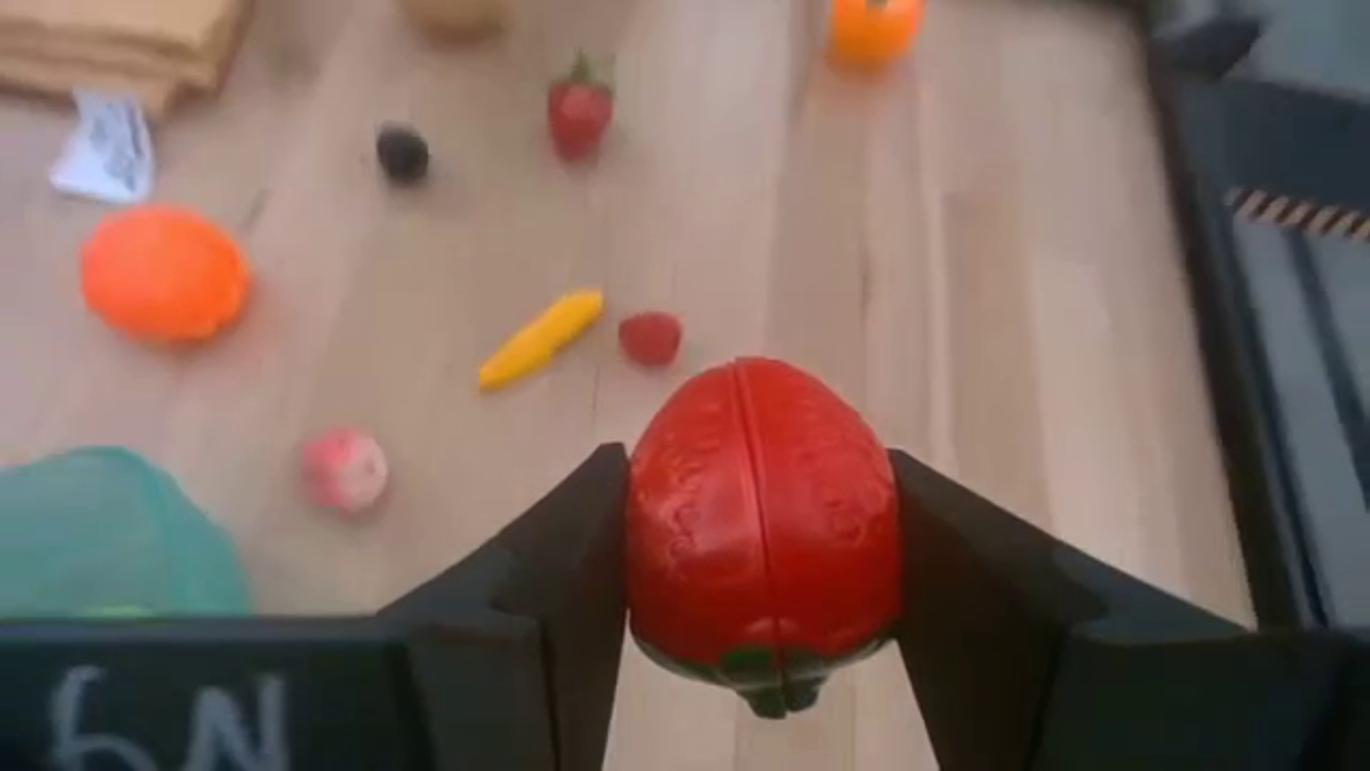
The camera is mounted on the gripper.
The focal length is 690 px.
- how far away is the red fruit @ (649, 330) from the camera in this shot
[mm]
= 299
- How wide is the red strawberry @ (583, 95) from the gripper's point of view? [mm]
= 31
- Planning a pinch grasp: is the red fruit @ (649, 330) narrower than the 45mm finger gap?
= Yes.
